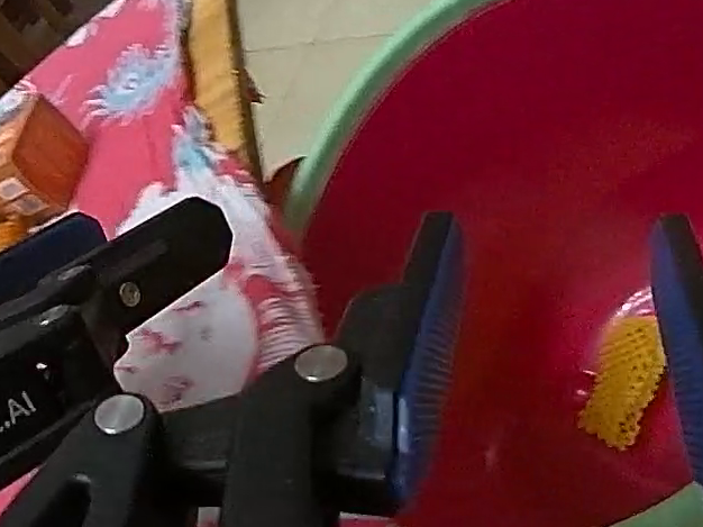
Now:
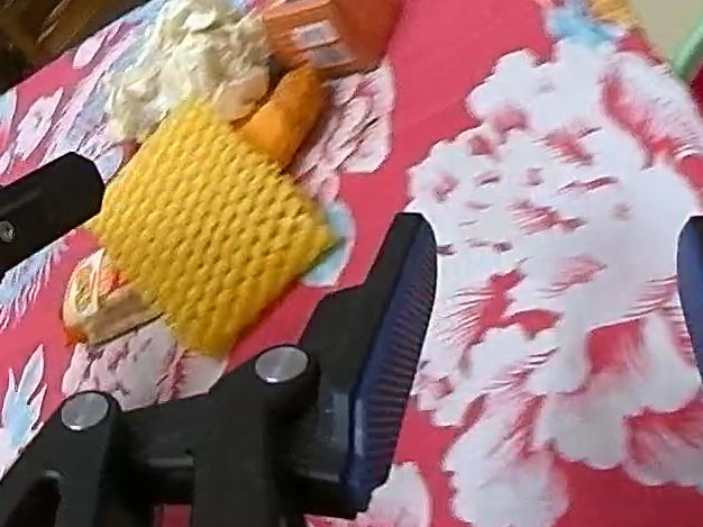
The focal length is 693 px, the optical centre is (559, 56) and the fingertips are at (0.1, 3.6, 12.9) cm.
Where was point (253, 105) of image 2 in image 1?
out of view
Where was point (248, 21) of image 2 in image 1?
out of view
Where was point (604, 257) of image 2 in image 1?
[192, 376]
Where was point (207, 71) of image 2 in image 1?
out of view
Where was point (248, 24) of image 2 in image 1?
out of view
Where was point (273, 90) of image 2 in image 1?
out of view
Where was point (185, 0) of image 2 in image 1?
out of view
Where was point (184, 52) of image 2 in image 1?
out of view
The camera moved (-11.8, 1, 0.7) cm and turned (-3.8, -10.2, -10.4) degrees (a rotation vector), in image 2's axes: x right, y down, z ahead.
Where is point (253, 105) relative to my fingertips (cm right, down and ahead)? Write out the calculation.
Match in image 1: out of view, so can't triangulate
Depth by eye: about 30.2 cm
Right of the camera: about -14.4 cm
Down from the camera: about 2.3 cm
From the fingertips = (right, down, depth) - fingertips = (-14.4, 2.3, 30.2) - (0.1, 3.6, 12.9) = (-14.5, -1.3, 17.3) cm
If I closed now, would that point be between the fingertips? no
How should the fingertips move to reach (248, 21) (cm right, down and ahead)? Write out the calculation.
Match in image 1: out of view, so can't triangulate
Depth by eye: about 31.0 cm
Right of the camera: about -15.0 cm
Down from the camera: about -1.7 cm
From the fingertips = (right, down, depth) - fingertips = (-15.0, -1.7, 31.0) - (0.1, 3.6, 12.9) = (-15.1, -5.3, 18.1) cm
If I closed now, would that point be between the fingertips? no
